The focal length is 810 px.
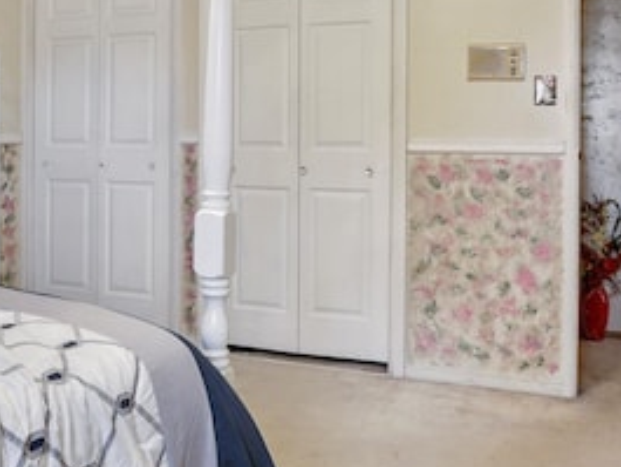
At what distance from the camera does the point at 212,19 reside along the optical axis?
1.51 meters

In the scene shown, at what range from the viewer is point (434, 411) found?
320 cm

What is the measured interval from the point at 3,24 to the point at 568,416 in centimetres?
317

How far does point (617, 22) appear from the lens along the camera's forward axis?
4.52m

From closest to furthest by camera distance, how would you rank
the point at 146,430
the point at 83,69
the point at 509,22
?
the point at 146,430, the point at 509,22, the point at 83,69

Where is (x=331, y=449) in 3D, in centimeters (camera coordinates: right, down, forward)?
(6, 70, 274)

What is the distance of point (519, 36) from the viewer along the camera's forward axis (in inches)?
134

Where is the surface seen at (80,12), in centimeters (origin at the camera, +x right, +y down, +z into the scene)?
(-119, -114, 405)

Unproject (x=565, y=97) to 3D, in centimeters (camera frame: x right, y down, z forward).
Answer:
(103, -56, 338)

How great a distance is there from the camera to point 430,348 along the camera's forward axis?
365 centimetres

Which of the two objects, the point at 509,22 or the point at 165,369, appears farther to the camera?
the point at 509,22

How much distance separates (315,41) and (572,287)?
5.04 ft

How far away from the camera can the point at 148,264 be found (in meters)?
4.05

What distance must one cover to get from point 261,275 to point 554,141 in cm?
144

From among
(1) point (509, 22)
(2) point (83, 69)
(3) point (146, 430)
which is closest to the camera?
(3) point (146, 430)

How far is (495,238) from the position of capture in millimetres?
3523

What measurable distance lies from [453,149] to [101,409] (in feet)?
8.75

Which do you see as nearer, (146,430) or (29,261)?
(146,430)

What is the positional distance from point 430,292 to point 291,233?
2.25 ft

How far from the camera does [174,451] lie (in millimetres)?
1212

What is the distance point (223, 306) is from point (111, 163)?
108 inches

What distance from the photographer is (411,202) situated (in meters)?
3.62

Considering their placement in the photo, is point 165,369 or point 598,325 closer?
point 165,369
